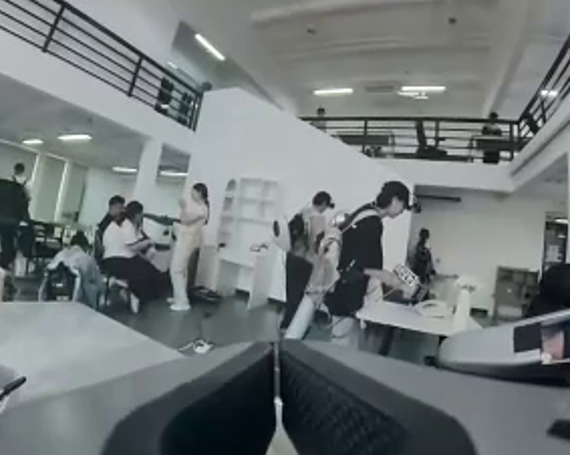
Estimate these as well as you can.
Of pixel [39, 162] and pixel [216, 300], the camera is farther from pixel [39, 162].
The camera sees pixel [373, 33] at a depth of 18.5 feet.
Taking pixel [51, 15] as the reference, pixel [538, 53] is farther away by 6.5 feet.
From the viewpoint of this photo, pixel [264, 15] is 18.7 feet away.
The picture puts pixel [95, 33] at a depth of 11.0 feet.
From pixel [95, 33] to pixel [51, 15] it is 2.4 feet.
